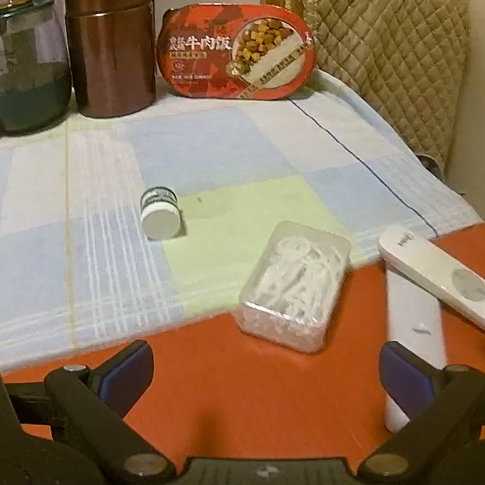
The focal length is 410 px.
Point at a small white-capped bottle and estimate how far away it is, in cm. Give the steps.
Pixel: (161, 215)
Edges: (158, 186), (164, 240)
Size in the image = √((164 − 158)² + (240 − 186)²) = 54 px
True size ≈ 4.3 cm
Distance = focal length × true size / size in the image = 410 × 4.3 / 54 = 32.6 cm
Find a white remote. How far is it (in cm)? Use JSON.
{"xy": [443, 276], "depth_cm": 27.9}
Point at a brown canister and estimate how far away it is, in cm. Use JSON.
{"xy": [110, 38], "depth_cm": 42.5}
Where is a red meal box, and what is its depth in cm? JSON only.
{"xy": [236, 52], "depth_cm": 50.0}
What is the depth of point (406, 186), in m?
0.40
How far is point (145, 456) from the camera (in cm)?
6.2
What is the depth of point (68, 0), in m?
0.39
